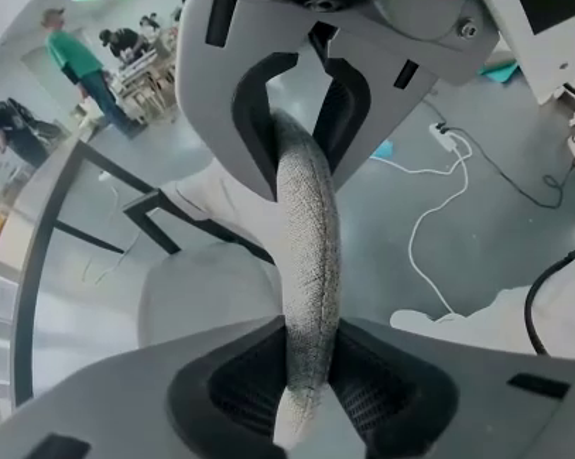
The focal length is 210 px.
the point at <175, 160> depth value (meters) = 1.603
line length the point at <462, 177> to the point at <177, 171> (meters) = 1.855
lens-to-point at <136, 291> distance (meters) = 1.125
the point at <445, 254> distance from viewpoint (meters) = 0.723
